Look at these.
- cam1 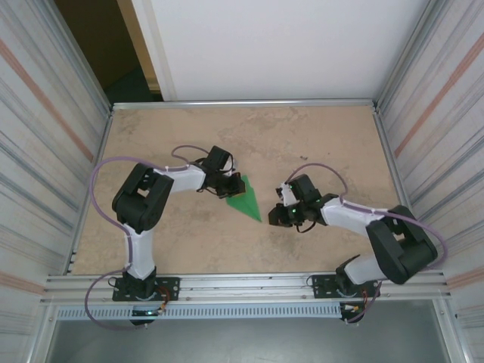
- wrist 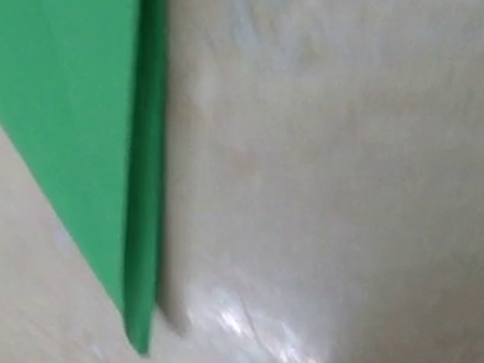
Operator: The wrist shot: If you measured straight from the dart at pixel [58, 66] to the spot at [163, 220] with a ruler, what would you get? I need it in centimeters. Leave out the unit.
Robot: 3.7
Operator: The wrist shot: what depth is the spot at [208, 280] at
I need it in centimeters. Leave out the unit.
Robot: 11.7
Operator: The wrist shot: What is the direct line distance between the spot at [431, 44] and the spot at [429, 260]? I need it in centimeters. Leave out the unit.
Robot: 2.9
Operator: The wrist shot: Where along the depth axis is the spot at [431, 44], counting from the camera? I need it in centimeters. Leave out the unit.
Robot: 9.5
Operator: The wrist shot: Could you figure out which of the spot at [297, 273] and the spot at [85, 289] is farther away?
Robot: spot at [85, 289]
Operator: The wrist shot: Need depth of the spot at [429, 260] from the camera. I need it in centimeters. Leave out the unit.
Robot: 9.7
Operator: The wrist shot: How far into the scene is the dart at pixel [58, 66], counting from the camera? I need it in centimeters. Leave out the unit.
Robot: 13.0
